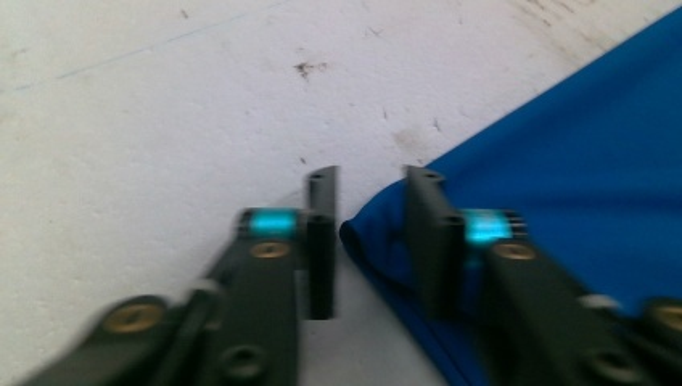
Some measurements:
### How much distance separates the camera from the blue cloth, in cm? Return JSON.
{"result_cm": 13.5}

